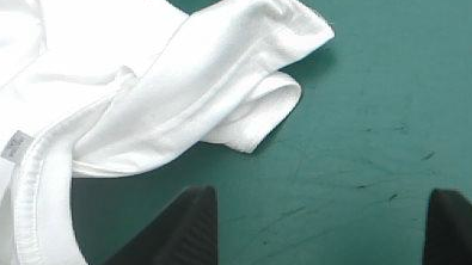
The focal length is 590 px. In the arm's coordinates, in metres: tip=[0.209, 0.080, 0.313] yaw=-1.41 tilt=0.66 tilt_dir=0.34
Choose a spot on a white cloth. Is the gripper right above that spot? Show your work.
White cloth: at (69, 73)
Going straight down, the gripper lands at: (365, 241)
Error right in the image: about -0.186 m
Error up in the image: about 0.099 m
Image right, in the arm's axes = (cos(yaw), sin(yaw)) = (cos(-1.41), sin(-1.41)) = (0.160, -0.987)
Image up, in the arm's axes = (-sin(yaw), cos(yaw)) = (0.987, 0.160)
Move = error right * image right + error up * image up = -0.186 * (0.160, -0.987) + 0.099 * (0.987, 0.160) = (0.068, 0.199) m
Target = tip + move = (0.209, 0.080) + (0.068, 0.199) = (0.277, 0.279) m
Length of the move = sqrt(0.068^2 + 0.199^2) = 0.210 m
Lined up (within 0.02 m)? 0.210 >= 0.02, so no
